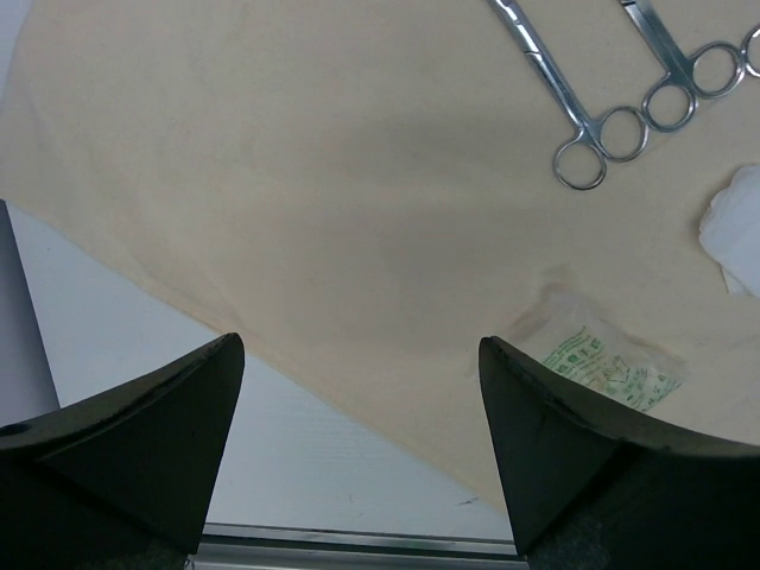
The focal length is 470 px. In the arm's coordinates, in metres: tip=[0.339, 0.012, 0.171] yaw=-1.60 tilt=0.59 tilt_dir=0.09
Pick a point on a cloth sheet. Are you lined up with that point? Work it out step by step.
Cloth sheet: pixel (321, 177)
Where the gripper would land: (391, 246)
Offset right in the picture ≈ -0.042 m
Offset up in the picture ≈ 0.042 m
Picture right, in the arm's axes = (cos(yaw), sin(yaw)) = (cos(-1.60), sin(-1.60)) = (-0.029, -1.000)
Picture up, in the arm's axes = (-sin(yaw), cos(yaw)) = (1.000, -0.029)
Move = offset right × picture right + offset up × picture up = -0.042 × (-0.029, -1.000) + 0.042 × (1.000, -0.029) = (0.043, 0.041) m
New position = tip + move = (0.339, 0.012) + (0.043, 0.041) = (0.382, 0.053) m
Length of the move = √(0.043² + 0.041²) = 0.059 m
Lined up (within 0.02 m)? 0.059 ≥ 0.02, so no
